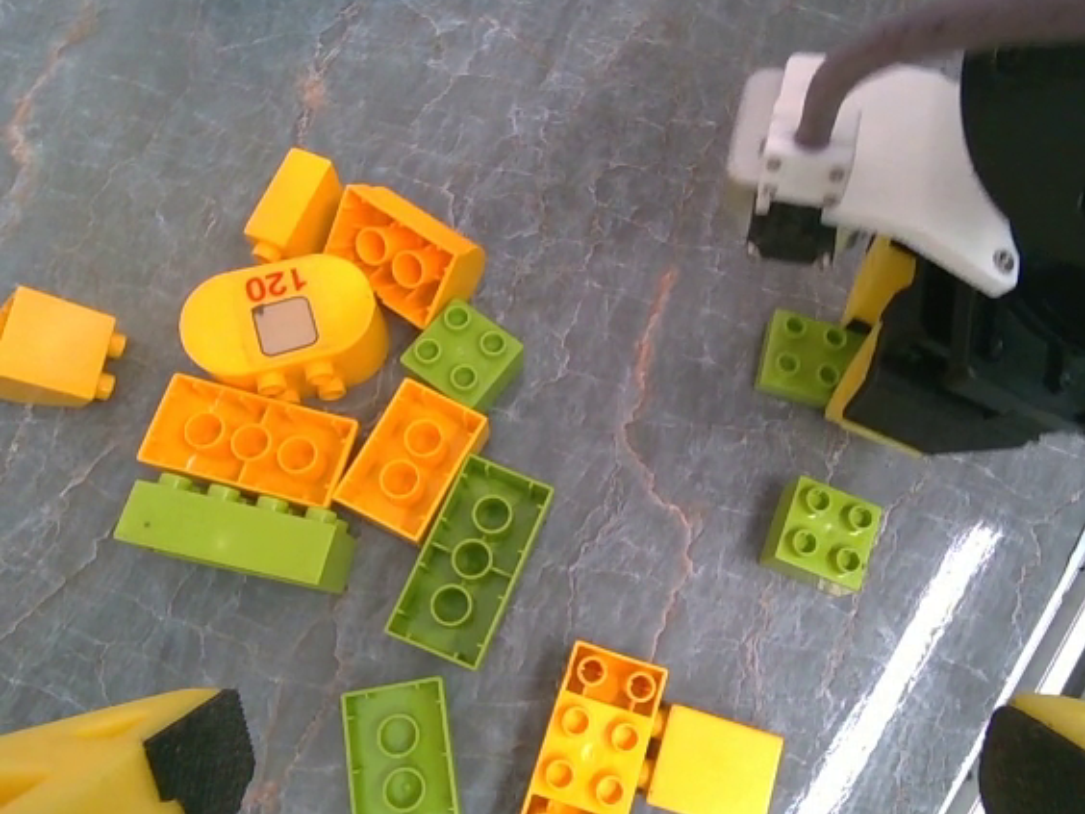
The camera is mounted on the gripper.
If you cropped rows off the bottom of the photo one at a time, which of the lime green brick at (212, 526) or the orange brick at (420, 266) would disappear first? the lime green brick
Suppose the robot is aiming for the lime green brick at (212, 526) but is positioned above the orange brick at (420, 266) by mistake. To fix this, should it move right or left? left
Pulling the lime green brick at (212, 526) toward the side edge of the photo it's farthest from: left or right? right
